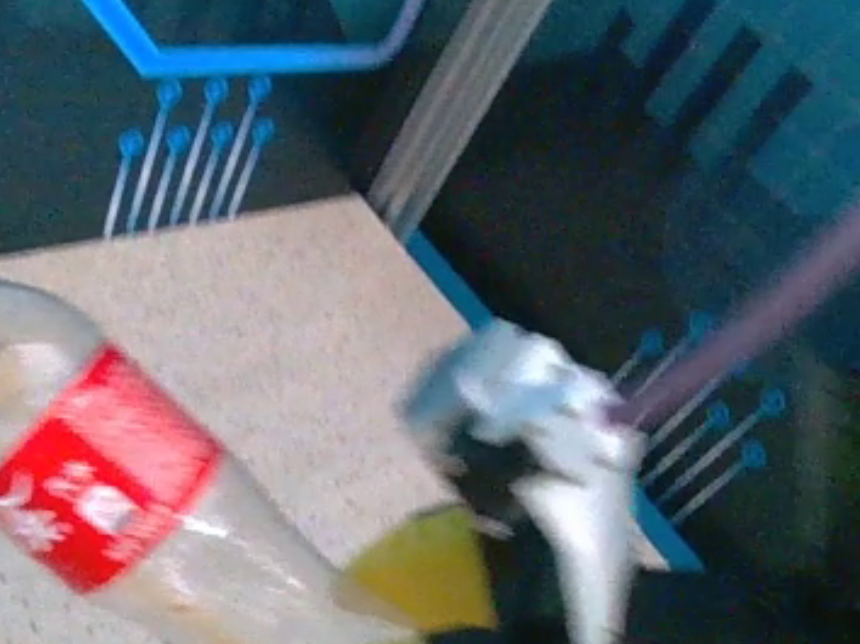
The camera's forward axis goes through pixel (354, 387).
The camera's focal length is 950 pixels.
Input: xyz of the red label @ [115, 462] relative to the camera, in cm, axes x right, y up, z forward.
Output: (-6.3, -2.0, 25.0)
